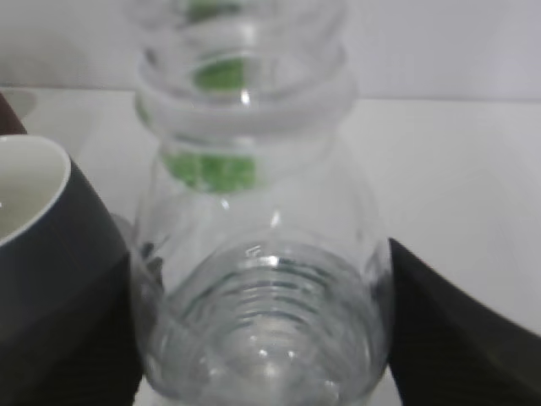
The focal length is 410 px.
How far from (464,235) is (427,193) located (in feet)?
0.12

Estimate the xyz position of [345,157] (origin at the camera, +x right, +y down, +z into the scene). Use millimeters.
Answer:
(50, -21, 285)

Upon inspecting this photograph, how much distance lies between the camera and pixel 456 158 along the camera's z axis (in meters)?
0.27

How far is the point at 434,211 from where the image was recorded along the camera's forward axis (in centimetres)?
23.7

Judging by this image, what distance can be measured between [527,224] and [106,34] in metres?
0.35

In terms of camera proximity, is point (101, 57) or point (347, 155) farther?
point (101, 57)

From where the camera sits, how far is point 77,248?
154 mm

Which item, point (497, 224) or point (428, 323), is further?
point (497, 224)

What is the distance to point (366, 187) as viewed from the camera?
0.26 meters

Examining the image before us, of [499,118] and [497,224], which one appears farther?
[499,118]

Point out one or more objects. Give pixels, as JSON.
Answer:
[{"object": "cestbon", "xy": [262, 220]}, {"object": "ribbed bottle", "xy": [262, 280]}]

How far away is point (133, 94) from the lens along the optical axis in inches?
14.51

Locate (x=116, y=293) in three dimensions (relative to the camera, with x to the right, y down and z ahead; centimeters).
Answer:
(-3.3, 2.3, 8.9)

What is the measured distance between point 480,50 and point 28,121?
361mm

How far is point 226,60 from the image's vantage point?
34.2cm

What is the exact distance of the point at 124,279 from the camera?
95 millimetres

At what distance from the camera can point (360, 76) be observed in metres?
0.34

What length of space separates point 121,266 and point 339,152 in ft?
0.69
